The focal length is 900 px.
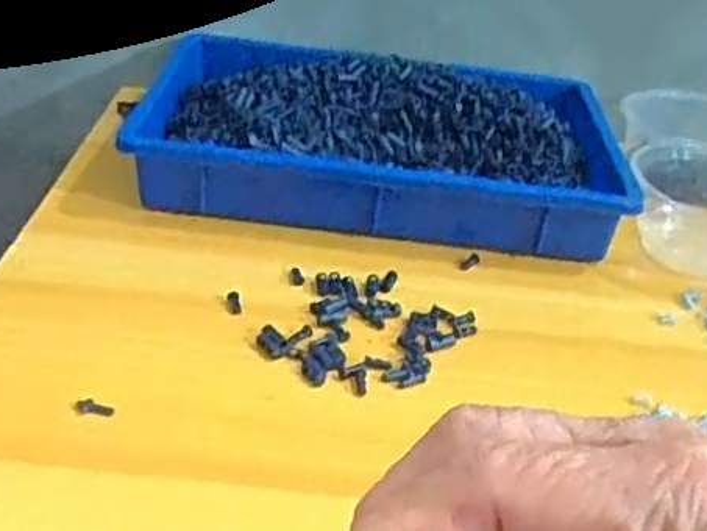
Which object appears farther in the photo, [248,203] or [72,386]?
[248,203]

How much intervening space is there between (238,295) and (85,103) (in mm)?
402

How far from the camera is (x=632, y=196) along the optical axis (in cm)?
62.0

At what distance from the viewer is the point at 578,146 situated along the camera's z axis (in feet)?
2.389

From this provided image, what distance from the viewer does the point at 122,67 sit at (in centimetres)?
85.3

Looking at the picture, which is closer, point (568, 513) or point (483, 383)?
point (568, 513)

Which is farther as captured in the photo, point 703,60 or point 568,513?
point 703,60

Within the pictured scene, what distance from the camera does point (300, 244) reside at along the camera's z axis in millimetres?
637

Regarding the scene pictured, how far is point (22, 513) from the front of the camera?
1.303ft

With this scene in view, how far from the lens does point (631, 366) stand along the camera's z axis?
1.826 feet

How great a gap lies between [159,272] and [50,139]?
0.392 m

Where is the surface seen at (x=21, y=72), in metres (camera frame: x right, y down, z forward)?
(-0.320, -0.186, 0.861)

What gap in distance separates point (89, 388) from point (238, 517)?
0.130 m

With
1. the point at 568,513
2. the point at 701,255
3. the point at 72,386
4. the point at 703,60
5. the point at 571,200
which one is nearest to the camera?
the point at 568,513

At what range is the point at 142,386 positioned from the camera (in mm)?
493

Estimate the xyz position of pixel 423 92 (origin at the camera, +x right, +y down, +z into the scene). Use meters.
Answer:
(0.059, -0.146, 0.757)

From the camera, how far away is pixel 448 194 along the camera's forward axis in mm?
635

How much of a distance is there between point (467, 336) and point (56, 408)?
247 millimetres

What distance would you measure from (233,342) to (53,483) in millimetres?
150

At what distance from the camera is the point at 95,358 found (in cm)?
50.7

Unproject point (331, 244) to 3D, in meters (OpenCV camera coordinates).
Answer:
(-0.016, -0.015, 0.641)

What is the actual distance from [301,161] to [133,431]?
24.7 centimetres

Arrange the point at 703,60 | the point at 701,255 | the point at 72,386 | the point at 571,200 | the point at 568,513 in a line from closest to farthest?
the point at 568,513, the point at 72,386, the point at 571,200, the point at 701,255, the point at 703,60
